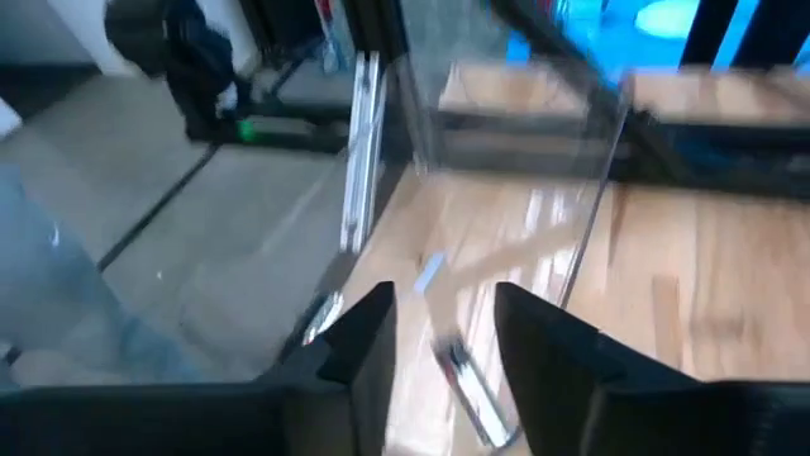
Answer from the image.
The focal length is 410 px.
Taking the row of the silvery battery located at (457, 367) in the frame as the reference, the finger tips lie above it.
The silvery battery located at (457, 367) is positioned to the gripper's right.
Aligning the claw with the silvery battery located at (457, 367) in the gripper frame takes 0.016 metres to the right and 0.115 metres down.
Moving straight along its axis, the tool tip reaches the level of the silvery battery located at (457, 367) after 0.113 metres.
